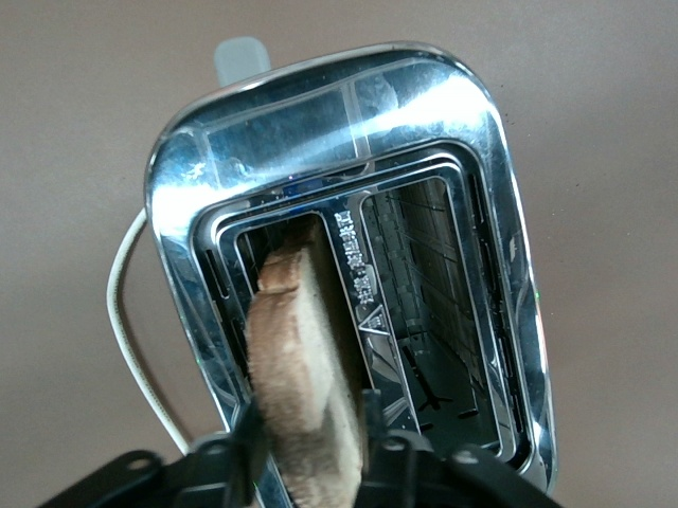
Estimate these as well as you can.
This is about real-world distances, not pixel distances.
A straight line from point x=337, y=313 to point x=150, y=351 would be 25.1 centimeters long.
A straight line from point x=119, y=46 to point x=575, y=288 would be 43.7 centimeters long.
A straight line from point x=227, y=454 to point x=290, y=51 would be 29.6 centimeters long.
